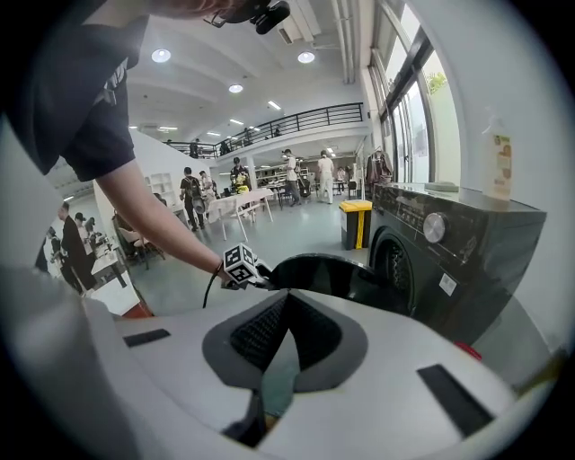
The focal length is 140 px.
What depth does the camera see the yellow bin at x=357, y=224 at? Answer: 150.1 centimetres
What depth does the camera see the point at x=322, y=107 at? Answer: 434.2 centimetres
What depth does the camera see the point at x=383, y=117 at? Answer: 281.8 centimetres
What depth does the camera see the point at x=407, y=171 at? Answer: 207.4 centimetres
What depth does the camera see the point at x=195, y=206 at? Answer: 334.3 centimetres
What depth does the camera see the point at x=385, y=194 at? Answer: 49.7 centimetres
